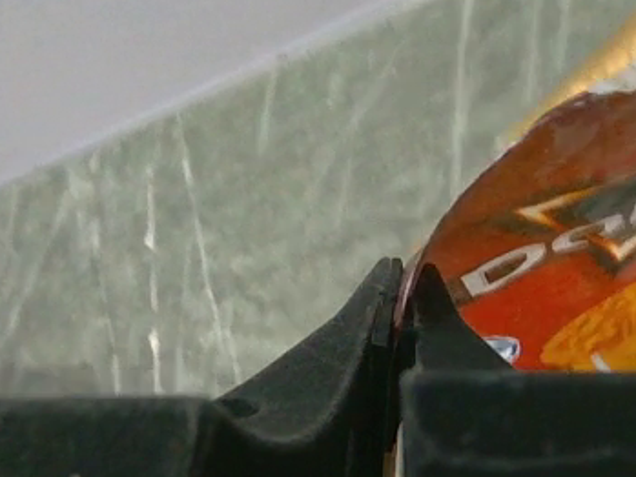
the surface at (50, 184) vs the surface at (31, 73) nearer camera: The surface at (31, 73)
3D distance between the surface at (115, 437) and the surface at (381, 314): 8cm
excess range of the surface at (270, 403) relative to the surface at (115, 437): 4cm
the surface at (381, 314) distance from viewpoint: 11cm
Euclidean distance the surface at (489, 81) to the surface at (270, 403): 35cm
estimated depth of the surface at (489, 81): 40cm
